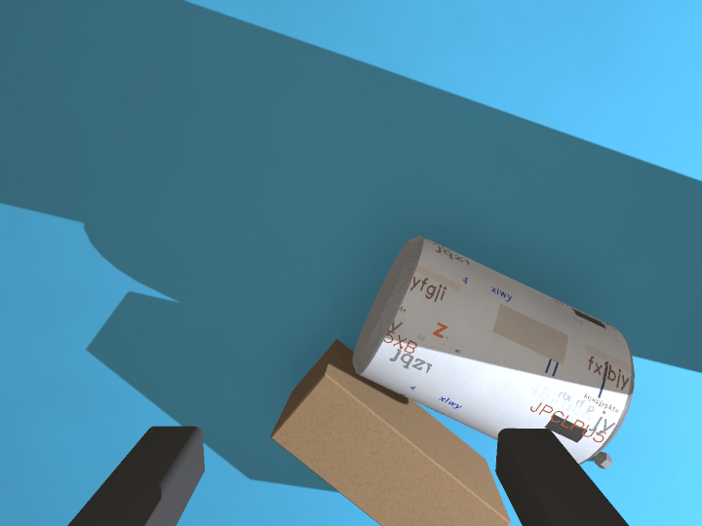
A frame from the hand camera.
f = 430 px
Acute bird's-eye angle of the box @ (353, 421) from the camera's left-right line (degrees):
39 deg
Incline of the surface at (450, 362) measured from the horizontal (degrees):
6 deg
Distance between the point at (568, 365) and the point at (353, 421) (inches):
4 in
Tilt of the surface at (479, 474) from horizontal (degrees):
90 deg
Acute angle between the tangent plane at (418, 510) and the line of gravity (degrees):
90 deg
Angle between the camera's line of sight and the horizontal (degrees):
81 deg
